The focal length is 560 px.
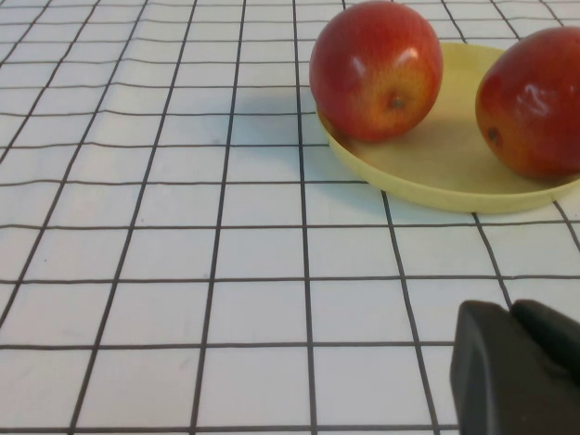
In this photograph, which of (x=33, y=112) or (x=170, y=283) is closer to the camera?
(x=170, y=283)

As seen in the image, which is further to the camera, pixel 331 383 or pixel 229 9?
pixel 229 9

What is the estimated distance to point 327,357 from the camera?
0.250 m

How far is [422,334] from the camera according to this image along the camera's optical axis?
0.259 m

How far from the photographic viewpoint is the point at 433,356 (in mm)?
250

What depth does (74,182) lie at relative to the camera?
0.351 meters

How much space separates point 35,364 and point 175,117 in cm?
21.1

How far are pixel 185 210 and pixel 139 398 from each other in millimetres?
122

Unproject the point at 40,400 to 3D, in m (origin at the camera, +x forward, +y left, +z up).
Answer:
(0.238, 0.106, -0.078)

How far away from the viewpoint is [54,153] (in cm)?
37.4

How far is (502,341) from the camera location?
0.301ft

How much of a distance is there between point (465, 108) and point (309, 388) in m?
0.251

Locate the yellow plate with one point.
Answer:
(438,172)

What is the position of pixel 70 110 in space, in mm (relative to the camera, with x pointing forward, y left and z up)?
(415, 161, 78)

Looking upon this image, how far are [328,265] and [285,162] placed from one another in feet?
0.311

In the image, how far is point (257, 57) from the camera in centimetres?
47.5

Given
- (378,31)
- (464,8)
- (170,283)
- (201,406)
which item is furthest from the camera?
(464,8)

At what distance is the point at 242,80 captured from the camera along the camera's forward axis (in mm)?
446
